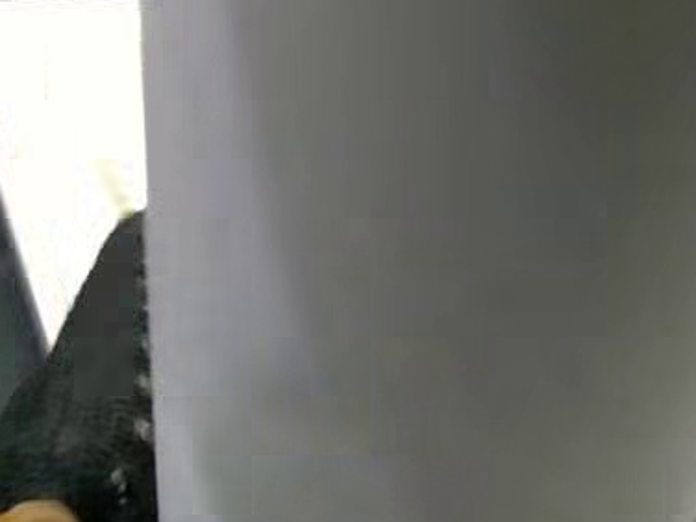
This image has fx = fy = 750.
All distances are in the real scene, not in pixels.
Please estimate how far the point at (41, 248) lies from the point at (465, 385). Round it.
26 cm
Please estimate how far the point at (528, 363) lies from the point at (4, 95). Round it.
38 cm
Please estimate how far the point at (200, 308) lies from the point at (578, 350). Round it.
3 cm
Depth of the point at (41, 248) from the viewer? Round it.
29 cm
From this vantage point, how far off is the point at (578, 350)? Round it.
5 cm
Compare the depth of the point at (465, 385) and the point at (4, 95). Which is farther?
The point at (4, 95)
